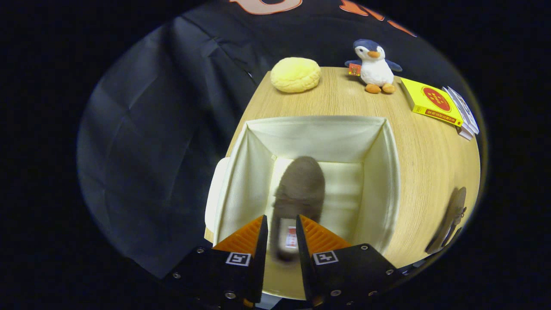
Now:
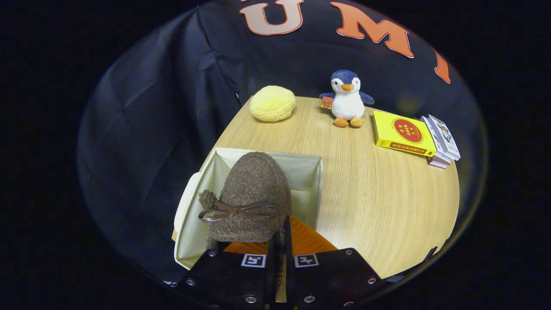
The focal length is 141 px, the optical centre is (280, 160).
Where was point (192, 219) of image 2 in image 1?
[228, 216]
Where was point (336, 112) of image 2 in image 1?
[367, 78]
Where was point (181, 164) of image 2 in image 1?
[203, 154]
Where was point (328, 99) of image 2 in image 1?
[355, 66]
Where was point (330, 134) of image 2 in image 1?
[365, 101]
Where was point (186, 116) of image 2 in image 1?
[200, 104]
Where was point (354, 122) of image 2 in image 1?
[386, 88]
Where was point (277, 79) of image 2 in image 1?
[290, 53]
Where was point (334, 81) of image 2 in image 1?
[358, 48]
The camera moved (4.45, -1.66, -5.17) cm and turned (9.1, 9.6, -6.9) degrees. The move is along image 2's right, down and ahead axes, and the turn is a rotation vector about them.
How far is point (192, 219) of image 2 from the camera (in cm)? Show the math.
Same point in image 1: (228, 216)
Lens distortion: too large to triangulate
Depth ≈ 19.5 cm
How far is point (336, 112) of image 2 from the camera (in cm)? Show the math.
Same point in image 1: (367, 78)
Lens distortion: too large to triangulate
Depth ≈ 42.9 cm
